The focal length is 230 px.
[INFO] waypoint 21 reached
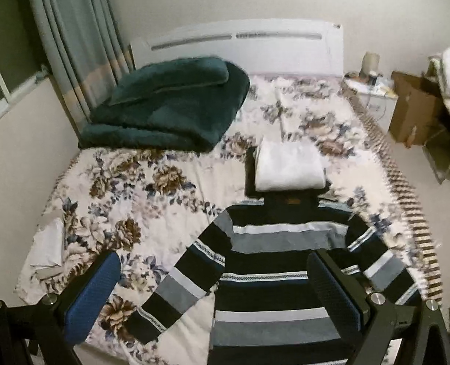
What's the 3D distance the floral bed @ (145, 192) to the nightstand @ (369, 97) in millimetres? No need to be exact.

1681

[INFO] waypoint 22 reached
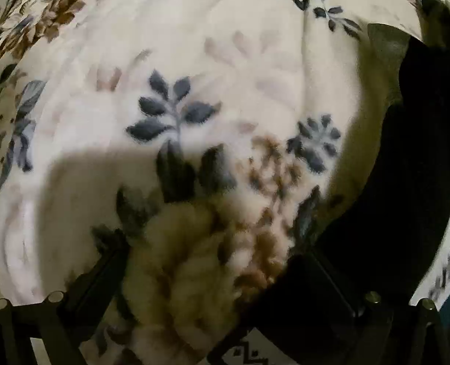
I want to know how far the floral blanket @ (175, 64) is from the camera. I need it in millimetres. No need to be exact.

133

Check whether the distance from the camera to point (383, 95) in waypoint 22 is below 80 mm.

No

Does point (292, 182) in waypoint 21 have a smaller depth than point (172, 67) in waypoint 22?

No

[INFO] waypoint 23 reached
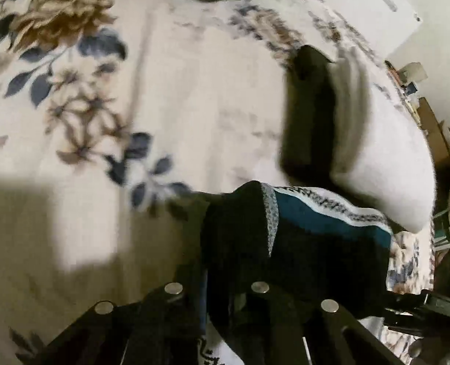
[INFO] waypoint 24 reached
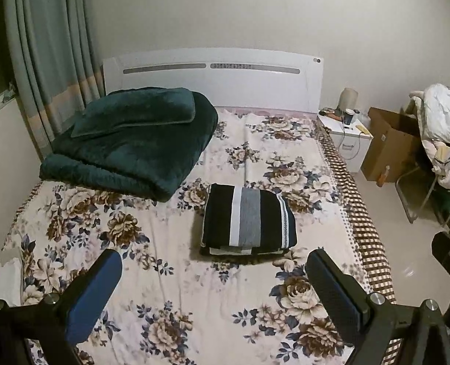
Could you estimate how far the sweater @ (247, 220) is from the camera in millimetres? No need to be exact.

698

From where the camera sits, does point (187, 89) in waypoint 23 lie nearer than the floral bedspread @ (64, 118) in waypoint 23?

No

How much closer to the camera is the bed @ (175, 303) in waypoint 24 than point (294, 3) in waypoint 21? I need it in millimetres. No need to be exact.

586

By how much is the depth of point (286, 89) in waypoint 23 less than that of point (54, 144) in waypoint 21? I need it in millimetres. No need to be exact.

826

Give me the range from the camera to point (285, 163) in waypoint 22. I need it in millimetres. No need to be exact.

118

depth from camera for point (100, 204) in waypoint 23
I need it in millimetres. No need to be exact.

146

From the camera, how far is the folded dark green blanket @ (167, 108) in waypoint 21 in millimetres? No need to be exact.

1012

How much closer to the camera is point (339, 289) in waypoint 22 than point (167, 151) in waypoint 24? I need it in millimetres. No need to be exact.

892

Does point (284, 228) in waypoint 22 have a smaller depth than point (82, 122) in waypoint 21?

Yes

